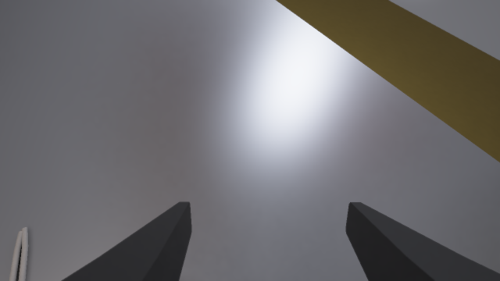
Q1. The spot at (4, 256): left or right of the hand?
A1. Left

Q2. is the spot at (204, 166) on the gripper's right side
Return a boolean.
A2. False

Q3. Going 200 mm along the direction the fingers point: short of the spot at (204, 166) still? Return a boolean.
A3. False

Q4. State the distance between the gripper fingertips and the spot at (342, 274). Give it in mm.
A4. 115 mm

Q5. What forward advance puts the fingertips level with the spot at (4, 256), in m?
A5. 0.032 m

